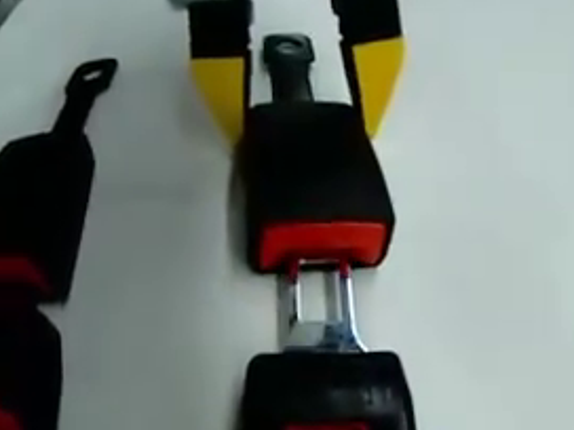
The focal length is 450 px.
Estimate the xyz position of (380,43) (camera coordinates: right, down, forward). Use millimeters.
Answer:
(34, -65, 157)

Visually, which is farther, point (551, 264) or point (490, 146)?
point (490, 146)

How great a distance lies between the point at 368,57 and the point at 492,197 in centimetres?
8.6

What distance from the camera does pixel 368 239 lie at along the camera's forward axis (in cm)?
14.9

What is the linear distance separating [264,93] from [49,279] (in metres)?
0.14

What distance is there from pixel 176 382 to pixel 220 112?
0.10 meters

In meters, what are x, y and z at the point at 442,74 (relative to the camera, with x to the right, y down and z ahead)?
(0.090, -0.084, 0.244)

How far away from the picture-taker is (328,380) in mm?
116

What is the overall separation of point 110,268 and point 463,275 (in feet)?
0.45

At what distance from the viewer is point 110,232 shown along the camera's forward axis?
0.568 ft

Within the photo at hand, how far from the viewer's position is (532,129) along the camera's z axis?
0.22 meters

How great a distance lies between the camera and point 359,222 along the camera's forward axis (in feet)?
0.47

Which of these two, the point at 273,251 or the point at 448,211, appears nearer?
the point at 273,251

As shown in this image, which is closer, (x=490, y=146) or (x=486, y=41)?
(x=490, y=146)

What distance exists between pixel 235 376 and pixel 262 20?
0.730 ft

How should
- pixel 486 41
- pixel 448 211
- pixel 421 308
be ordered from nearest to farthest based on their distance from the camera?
pixel 421 308
pixel 448 211
pixel 486 41

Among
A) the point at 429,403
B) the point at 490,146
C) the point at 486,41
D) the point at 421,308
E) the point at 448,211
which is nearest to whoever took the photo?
the point at 429,403

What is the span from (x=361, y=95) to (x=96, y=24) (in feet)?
0.70

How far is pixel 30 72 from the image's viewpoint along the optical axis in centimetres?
24.4

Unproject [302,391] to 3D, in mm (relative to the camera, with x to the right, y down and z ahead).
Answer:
(4, 47, 113)

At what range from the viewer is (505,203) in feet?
0.62

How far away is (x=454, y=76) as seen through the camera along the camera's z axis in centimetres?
24.3

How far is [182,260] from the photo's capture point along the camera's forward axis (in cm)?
16.7
